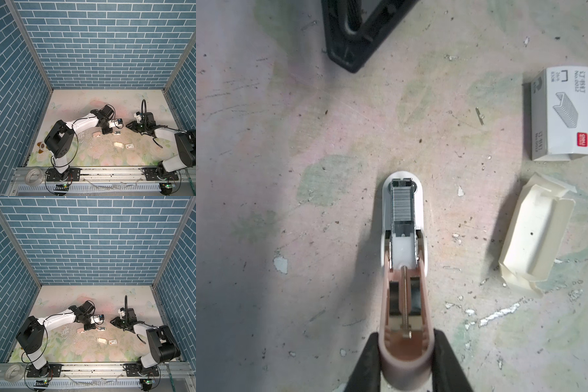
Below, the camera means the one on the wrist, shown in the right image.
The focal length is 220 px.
Less than 9 inches from the camera: is that where the stapler at (403, 251) is? (Y/N)
Y.

In this image, is the spot at (301, 213) over 4 inches away from the camera? (Y/N)
Y.

Quick one: depth of the spot at (234, 21) in inches?
6.8

Please estimate how far the stapler at (403, 251) lies from the spot at (280, 132). (Unit: inches)
4.7

In this photo, does the spot at (203, 91) lie less than 3 inches from the point the shot was taken from? (Y/N)
N.

